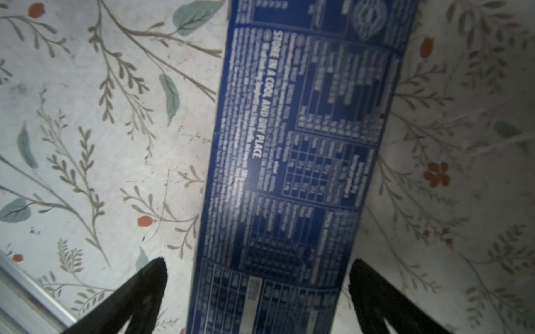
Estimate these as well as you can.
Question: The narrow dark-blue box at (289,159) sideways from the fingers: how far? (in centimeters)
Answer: 1.1 centimeters right.

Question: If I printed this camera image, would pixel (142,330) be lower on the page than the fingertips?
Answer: Yes.

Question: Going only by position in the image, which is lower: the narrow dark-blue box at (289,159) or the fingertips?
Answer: The fingertips.

